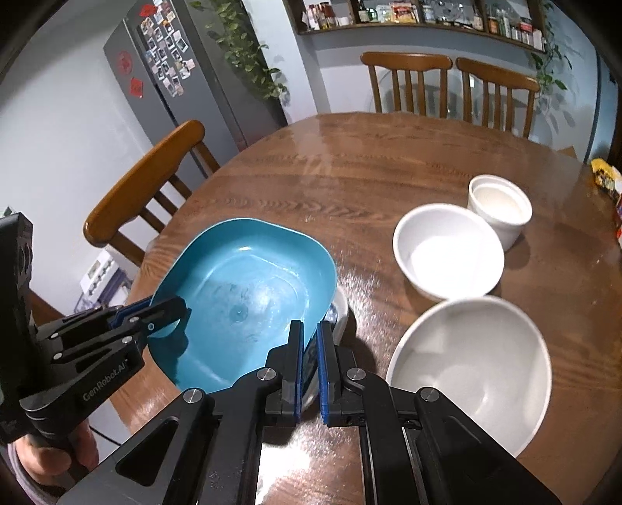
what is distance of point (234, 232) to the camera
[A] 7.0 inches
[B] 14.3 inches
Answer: A
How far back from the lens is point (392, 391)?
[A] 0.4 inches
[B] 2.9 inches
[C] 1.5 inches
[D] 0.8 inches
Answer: B
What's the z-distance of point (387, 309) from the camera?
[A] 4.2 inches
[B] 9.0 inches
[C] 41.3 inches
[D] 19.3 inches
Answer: B
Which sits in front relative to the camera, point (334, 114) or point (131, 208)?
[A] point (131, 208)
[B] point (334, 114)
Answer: A
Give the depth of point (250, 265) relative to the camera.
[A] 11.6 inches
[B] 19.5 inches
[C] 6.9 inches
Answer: C
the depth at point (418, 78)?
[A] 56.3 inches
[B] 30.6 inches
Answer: B
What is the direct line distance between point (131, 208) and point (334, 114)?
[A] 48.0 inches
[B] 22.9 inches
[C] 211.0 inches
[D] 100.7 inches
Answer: B
